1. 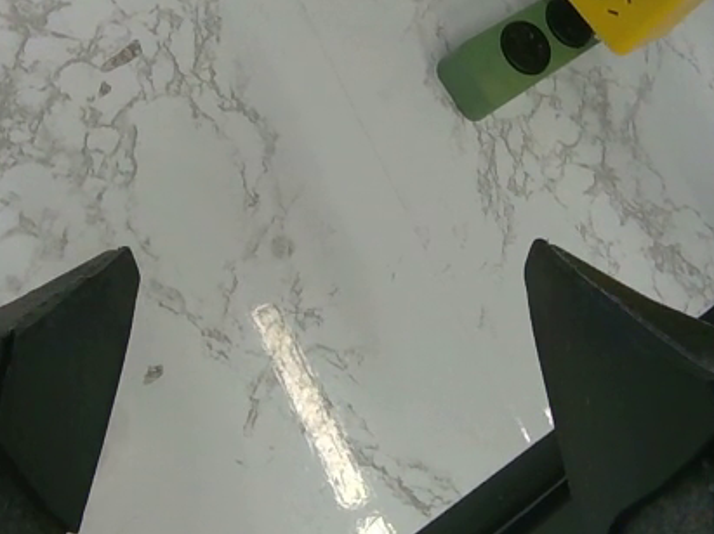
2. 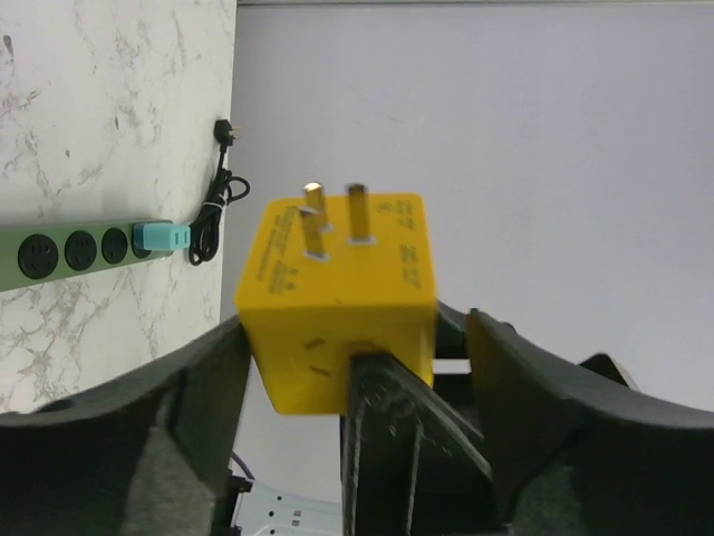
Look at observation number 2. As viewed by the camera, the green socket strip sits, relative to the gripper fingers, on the left.
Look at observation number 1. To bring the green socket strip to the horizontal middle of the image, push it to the left.
